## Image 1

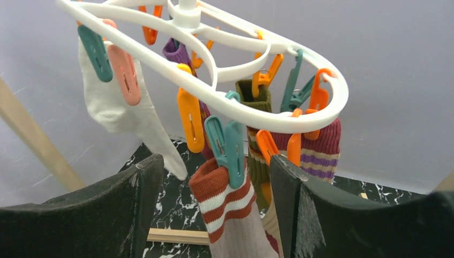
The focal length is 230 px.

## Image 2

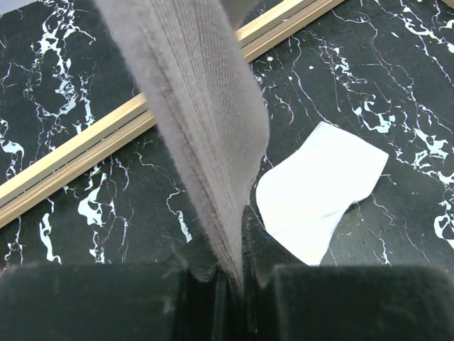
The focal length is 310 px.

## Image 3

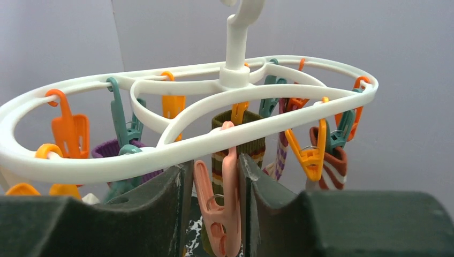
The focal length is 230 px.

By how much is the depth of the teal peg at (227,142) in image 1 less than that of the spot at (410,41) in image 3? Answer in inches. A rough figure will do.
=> 8
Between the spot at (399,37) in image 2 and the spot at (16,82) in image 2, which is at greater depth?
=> spot at (16,82) in image 2
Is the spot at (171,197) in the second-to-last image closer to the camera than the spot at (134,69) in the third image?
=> Yes.
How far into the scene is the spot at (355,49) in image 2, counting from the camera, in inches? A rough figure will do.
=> 13
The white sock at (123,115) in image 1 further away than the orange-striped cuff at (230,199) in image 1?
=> Yes.
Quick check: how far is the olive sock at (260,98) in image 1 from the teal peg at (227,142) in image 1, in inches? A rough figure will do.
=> 4
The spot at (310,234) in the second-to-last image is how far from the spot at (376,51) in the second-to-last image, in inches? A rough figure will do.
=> 9
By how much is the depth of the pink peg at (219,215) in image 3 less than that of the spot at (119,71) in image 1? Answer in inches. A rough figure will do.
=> 3
